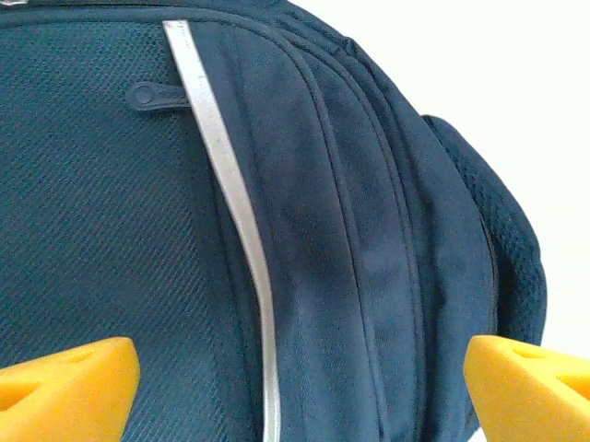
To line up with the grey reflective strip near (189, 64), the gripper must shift left.
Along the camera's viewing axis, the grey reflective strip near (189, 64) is 5.0 inches out.
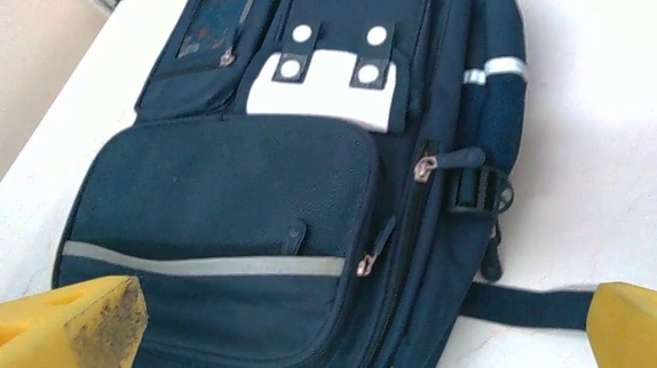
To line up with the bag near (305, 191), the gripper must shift left.
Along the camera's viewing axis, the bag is 11.0 inches out.
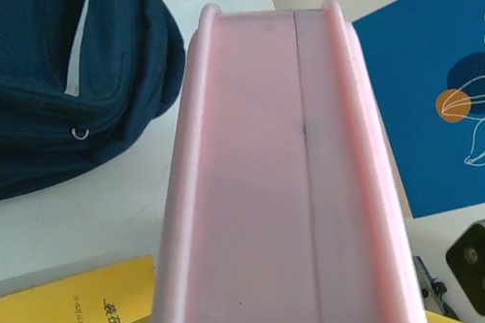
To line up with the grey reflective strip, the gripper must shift left.
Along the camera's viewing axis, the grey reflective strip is 9.5 inches out.
